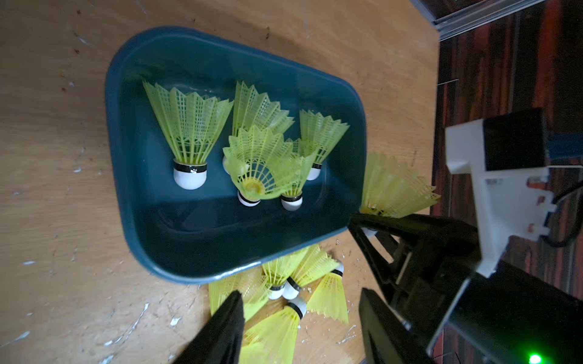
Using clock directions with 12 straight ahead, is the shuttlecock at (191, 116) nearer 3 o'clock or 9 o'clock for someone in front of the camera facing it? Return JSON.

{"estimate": "3 o'clock"}

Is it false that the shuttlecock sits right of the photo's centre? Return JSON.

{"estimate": "yes"}

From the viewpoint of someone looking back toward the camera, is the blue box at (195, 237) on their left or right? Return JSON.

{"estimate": "right"}

